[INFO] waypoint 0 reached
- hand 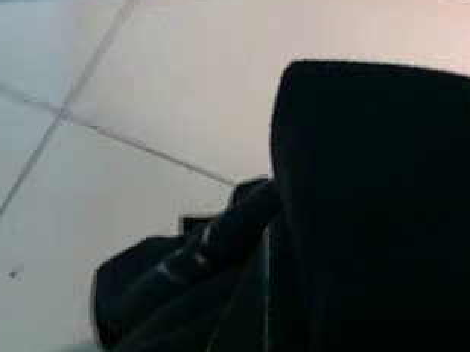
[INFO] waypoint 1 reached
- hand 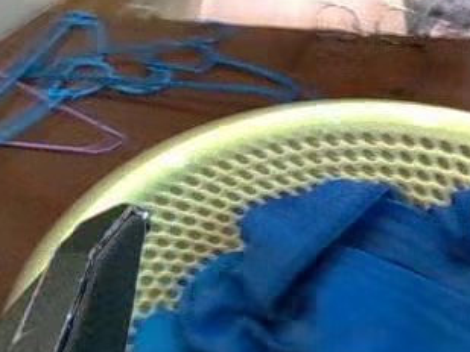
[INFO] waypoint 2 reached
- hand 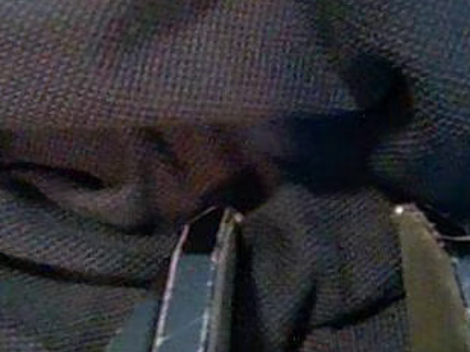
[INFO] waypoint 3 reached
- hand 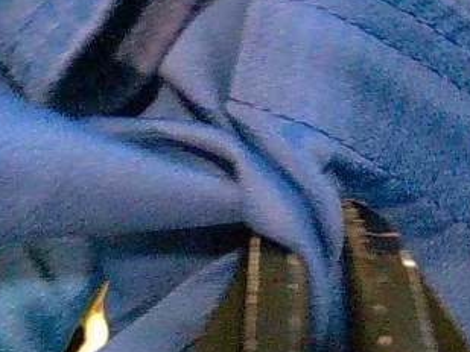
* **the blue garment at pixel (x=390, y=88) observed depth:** 3.6 inches.
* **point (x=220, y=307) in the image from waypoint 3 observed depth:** 2.8 inches.
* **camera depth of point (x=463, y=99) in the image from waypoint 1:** 22.2 inches.
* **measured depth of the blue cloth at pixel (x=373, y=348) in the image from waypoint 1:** 10.8 inches.
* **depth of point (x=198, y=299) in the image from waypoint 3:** 3.2 inches.
